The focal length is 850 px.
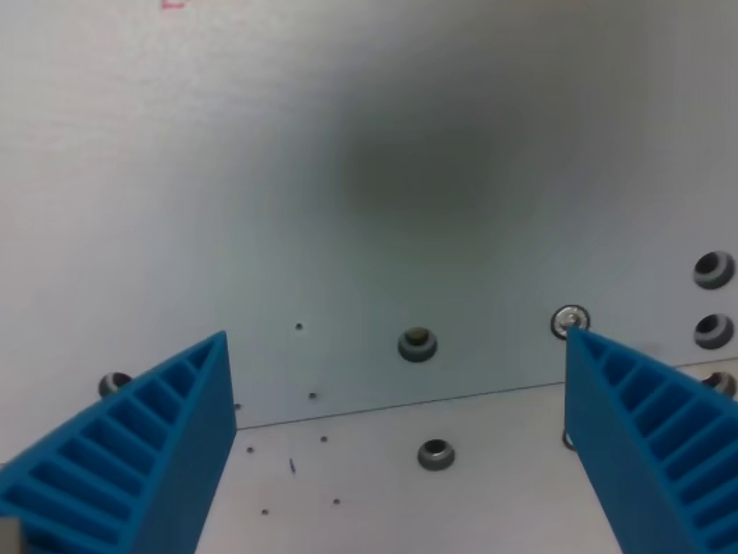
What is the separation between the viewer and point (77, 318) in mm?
388

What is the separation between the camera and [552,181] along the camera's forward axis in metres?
0.364

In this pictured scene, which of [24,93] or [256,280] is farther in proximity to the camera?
[256,280]

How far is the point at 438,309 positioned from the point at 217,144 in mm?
121

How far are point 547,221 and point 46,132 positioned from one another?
0.700 feet

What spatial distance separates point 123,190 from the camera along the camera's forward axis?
1.198 ft

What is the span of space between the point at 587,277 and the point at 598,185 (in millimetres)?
43

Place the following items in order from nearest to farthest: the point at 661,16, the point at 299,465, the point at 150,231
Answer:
the point at 661,16 → the point at 150,231 → the point at 299,465

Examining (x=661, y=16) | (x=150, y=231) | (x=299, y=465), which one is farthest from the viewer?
(x=299, y=465)

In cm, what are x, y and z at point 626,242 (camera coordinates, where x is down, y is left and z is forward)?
(-1.5, -11.4, 37.5)

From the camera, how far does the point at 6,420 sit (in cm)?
40.7

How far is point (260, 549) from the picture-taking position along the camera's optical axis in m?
0.434

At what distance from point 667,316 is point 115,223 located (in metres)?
0.250

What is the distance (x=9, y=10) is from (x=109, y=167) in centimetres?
6.9

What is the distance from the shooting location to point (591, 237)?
374 millimetres

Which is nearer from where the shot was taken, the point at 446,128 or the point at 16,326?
the point at 446,128

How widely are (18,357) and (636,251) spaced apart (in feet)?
0.932

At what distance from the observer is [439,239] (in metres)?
0.374

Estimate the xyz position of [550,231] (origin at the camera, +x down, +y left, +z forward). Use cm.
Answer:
(-2.0, -8.0, 37.2)

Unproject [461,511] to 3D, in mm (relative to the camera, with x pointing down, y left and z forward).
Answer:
(119, -47, 427)

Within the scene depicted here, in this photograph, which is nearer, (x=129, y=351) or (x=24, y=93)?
(x=24, y=93)

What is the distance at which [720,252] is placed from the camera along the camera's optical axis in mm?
376

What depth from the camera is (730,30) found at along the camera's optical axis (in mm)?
341
